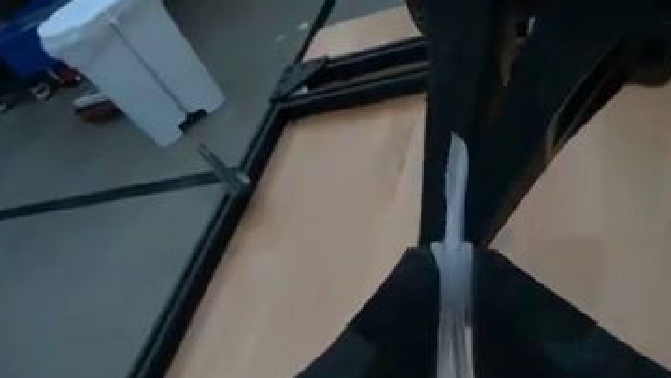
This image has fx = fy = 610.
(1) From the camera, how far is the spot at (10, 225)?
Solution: ~278.3 cm.
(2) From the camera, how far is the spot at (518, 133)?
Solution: ~12.1 cm.
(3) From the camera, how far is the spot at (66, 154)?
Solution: ~300.6 cm.
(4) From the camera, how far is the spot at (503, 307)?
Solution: ~7.9 cm.
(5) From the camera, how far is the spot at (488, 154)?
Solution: ~12.3 cm.
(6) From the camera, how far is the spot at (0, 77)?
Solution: ~368.4 cm.
